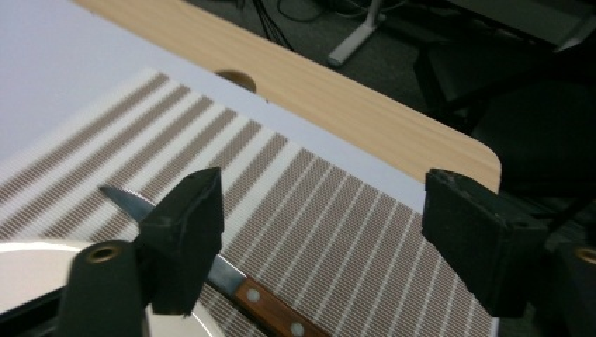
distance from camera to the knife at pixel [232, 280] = 162 mm
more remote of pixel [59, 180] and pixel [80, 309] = Pixel [59, 180]
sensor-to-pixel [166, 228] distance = 65 mm
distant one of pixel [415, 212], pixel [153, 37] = Pixel [153, 37]
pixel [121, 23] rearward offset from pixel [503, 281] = 242 mm
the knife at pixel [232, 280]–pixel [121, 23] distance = 292 mm
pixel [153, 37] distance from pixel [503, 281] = 342 mm
